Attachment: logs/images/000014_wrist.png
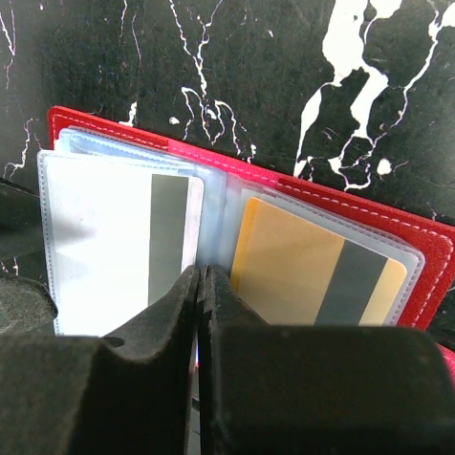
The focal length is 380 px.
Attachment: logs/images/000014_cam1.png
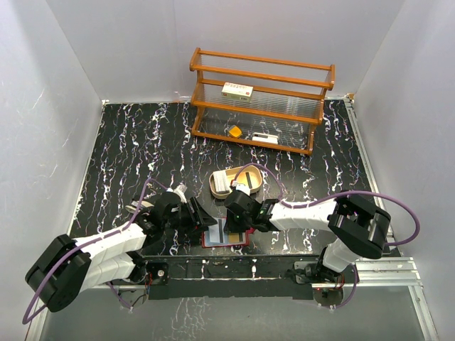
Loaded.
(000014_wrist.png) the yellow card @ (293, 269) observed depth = 4.8 in
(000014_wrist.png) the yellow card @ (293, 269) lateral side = right
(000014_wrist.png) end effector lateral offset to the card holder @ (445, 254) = right: 2.9 in
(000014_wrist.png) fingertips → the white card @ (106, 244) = 1.6 in
